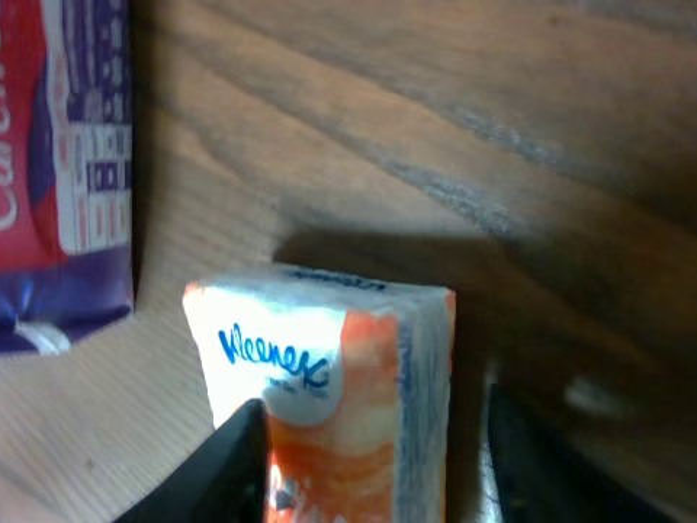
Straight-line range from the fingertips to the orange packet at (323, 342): 3 cm.
